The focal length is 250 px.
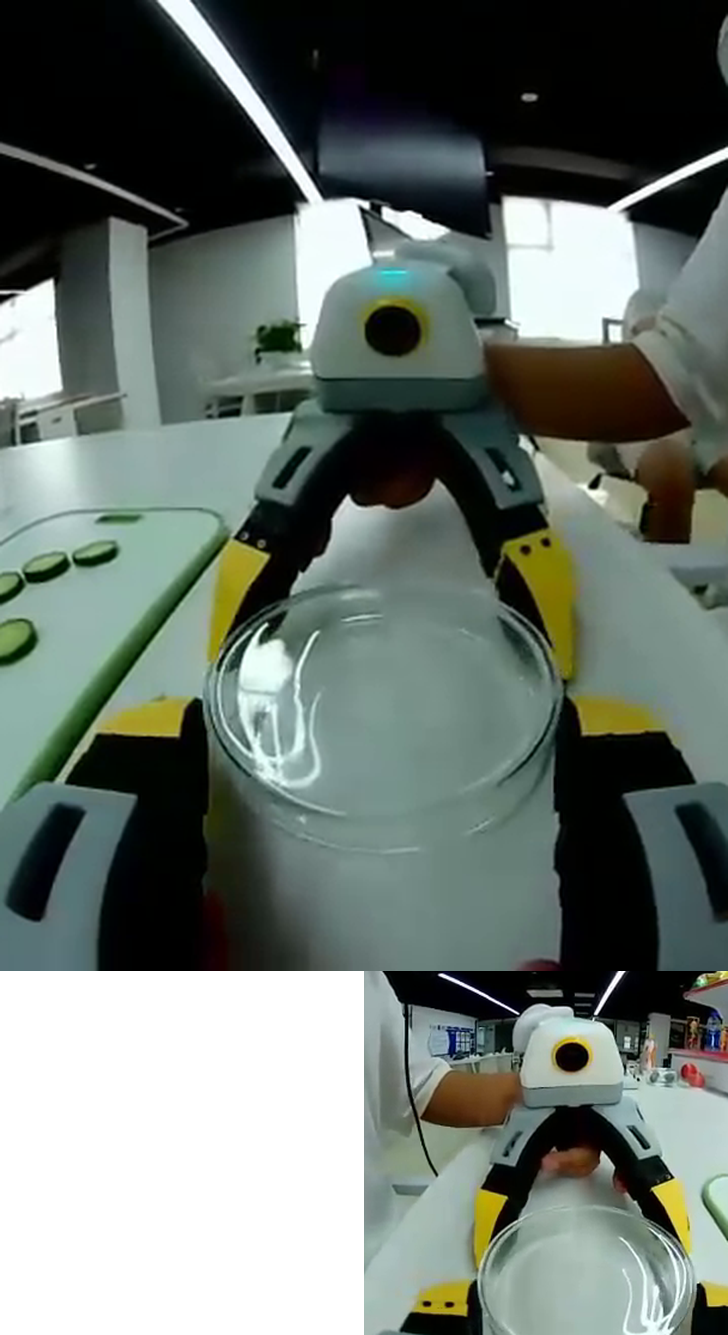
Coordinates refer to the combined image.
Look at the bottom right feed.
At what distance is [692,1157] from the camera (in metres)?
0.264

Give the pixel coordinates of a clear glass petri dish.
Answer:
(587, 1290)

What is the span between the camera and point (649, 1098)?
59.5 cm

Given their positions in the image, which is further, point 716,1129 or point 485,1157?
point 716,1129

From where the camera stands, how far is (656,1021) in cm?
575.4

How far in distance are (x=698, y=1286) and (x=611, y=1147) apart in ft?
0.386

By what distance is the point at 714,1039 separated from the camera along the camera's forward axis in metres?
0.858

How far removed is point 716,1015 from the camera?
0.834m

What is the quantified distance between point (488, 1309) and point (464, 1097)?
11.31 inches

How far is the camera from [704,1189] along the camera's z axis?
194 millimetres

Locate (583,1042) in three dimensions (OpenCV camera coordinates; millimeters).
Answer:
(23, -74, 156)

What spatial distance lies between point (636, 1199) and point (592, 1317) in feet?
0.275

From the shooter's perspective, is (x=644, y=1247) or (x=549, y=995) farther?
(x=549, y=995)

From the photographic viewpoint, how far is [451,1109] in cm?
33.9

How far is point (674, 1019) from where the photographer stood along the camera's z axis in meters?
5.553

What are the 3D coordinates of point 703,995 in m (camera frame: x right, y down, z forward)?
(0.782, -0.863, 0.953)

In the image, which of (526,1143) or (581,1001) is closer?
(526,1143)

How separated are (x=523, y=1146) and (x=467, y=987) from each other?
621.7 centimetres
